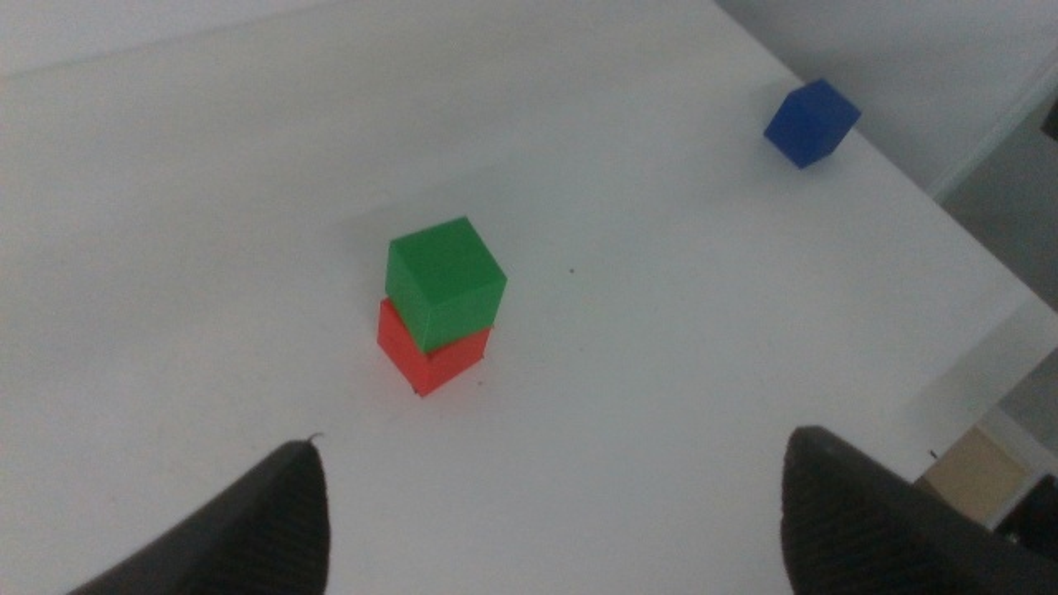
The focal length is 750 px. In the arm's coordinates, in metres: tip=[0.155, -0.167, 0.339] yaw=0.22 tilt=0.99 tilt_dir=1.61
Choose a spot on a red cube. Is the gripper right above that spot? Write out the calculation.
Red cube: at (432, 369)
Where the gripper would land: below the image
Gap right in the image ≈ 0.011 m
Gap up in the image ≈ 0.183 m
Image right, in the arm's axes = (cos(yaw), sin(yaw)) = (cos(0.22), sin(0.22)) = (0.976, 0.218)
Image up, in the arm's axes = (-sin(yaw), cos(yaw)) = (-0.218, 0.976)
Move = gap right × image right + gap up × image up = 0.011 × (0.976, 0.218) + 0.183 × (-0.218, 0.976) = (-0.029, 0.181) m
Goal = tip + move = (0.155, -0.167) + (-0.029, 0.181) = (0.126, 0.014) m
Distance to move = √((-0.029)² + 0.181²) = 0.183 m
Lined up (within 0.02 m)? 0.183 ≥ 0.02, so no
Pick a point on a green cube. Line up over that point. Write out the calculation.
Green cube: at (447, 280)
Where the gripper would land: below the image
Gap right in the image ≈ 0.009 m
Gap up in the image ≈ 0.200 m
Image right, in the arm's axes = (cos(yaw), sin(yaw)) = (cos(0.22), sin(0.22)) = (0.976, 0.218)
Image up, in the arm's axes = (-sin(yaw), cos(yaw)) = (-0.218, 0.976)
Move = gap right × image right + gap up × image up = 0.009 × (0.976, 0.218) + 0.200 × (-0.218, 0.976) = (-0.035, 0.197) m
Goal = tip + move = (0.155, -0.167) + (-0.035, 0.197) = (0.120, 0.030) m
Distance to move = √((-0.035)² + 0.197²) = 0.200 m
Lined up already (within 0.02 m)? 0.200 ≥ 0.02, so no
